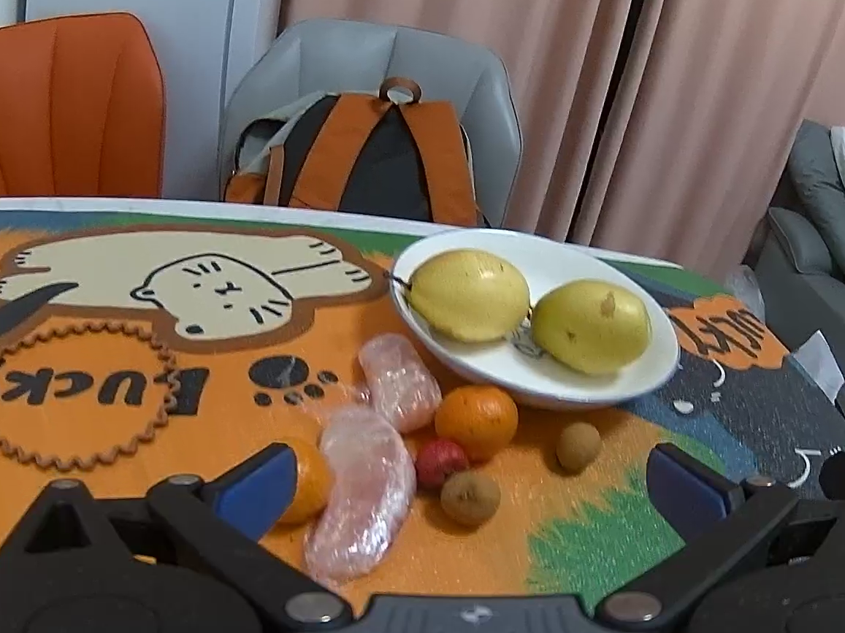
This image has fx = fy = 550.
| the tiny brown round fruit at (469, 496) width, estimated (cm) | 2.7 |
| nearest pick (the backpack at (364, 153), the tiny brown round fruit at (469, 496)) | tiny brown round fruit |
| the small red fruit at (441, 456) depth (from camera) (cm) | 25.8 |
